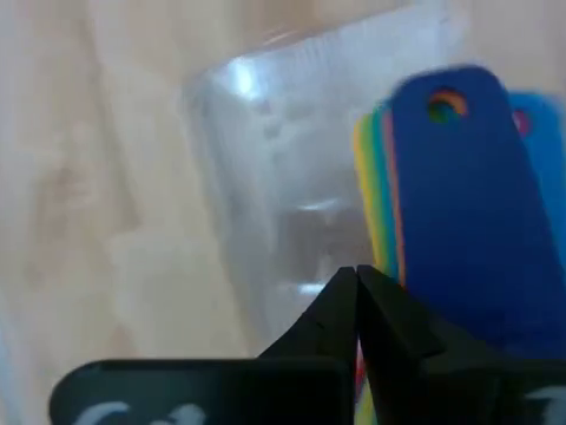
More than 470 mm between the camera and pixel (x=35, y=187)? Format: JSON Answer: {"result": false}
What's the spatial distance between pixel (x=143, y=259) and pixel (x=35, y=187), in mm? Format: JSON Answer: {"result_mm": 70}
Let me check the distance from pixel (x=360, y=278) to pixel (x=27, y=261). I need it in mm. Format: JSON Answer: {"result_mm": 194}
Distance between pixel (x=142, y=393) and pixel (x=493, y=211) please
I need it in mm. Format: JSON Answer: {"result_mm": 94}
Depth of pixel (x=476, y=152) from the viewer, in mm? Format: JSON Answer: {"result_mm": 101}
which is nearer, pixel (x=142, y=393) or pixel (x=27, y=261)
Format: JSON Answer: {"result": "pixel (x=142, y=393)"}
